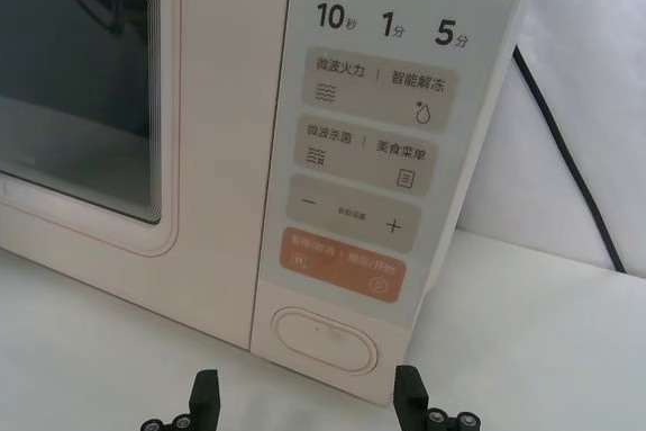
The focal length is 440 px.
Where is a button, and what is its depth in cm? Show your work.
Position in the image: (312, 335)
Endpoints: (273, 320), (375, 360)
Apparent span = sqrt((375 - 273)^2 + (360 - 320)^2) = 110 px
True span: about 5.6 cm
Distance = focal length * true span / apparent span = 440 * 5.6 / 110 = 22.4 cm
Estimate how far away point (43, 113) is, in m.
0.25
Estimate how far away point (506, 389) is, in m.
0.27
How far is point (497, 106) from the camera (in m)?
0.42
